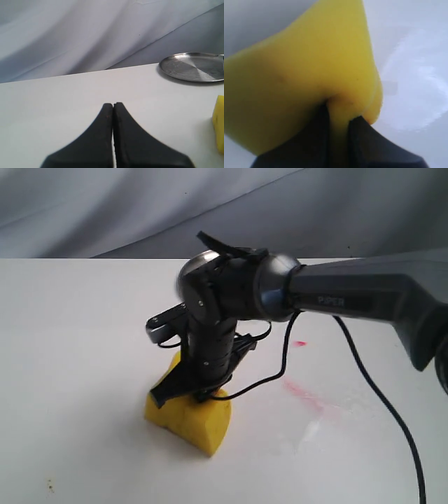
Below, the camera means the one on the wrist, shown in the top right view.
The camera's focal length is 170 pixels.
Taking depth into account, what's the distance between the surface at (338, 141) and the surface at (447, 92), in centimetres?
11.6 cm
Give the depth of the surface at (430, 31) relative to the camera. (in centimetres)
14.2 cm
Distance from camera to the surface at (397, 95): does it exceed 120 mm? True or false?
True
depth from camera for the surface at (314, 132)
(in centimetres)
7.8 cm
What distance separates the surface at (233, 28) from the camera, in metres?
0.145 m
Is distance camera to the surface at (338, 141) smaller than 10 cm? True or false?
True
